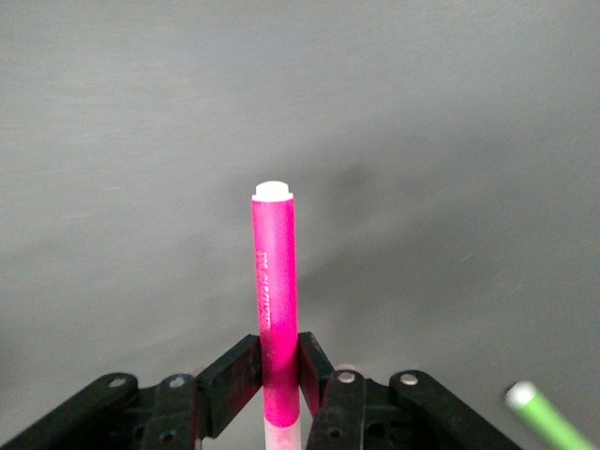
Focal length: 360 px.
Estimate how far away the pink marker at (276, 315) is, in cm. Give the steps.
True size ≈ 1.5 cm
Opposite edges: (258, 316), (297, 315)
Size in pixels = √((297 - 258)² + (316 - 315)²) = 39 px
Depth = focal length · true size / size in pixels = 360 · 1.5 / 39 = 13.8 cm
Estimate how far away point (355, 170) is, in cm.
22.3
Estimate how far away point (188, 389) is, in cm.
10.6
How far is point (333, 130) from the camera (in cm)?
21.6
